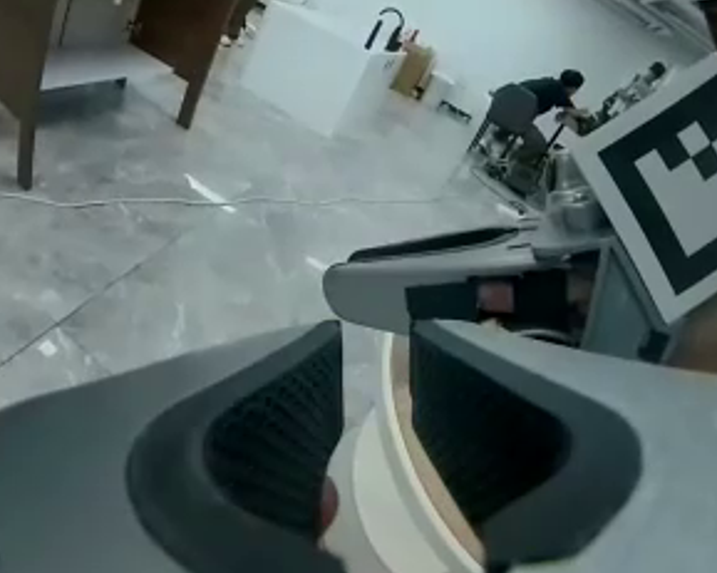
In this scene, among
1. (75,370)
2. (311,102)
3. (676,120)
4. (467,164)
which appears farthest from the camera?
(467,164)

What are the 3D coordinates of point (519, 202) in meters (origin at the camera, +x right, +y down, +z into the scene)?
(1.263, -0.601, 2.752)

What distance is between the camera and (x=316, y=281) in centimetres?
117.8

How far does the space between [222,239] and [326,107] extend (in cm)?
118.6

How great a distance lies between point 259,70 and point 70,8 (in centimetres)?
115.1

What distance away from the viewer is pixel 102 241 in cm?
86.8

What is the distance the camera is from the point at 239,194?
1.278m

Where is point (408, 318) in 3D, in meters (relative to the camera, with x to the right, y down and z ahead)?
(0.021, 0.014, 0.164)

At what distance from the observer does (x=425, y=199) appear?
1.991 meters

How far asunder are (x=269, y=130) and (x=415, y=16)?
3.254 meters

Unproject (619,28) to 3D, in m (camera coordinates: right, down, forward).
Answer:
(3.203, -2.816, 3.161)

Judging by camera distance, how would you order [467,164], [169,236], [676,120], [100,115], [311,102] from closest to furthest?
1. [676,120]
2. [169,236]
3. [100,115]
4. [311,102]
5. [467,164]

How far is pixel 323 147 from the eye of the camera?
1864 millimetres

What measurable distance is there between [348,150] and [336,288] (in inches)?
77.96

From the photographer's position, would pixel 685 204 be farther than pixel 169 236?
No

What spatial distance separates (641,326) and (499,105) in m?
3.330

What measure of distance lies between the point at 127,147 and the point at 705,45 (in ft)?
19.131

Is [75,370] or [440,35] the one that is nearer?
[75,370]

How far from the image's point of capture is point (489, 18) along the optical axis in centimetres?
344.6

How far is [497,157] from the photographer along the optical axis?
3.382 m

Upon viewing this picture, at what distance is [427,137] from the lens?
3.004 m

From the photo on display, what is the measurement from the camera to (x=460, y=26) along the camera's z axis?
3.566m
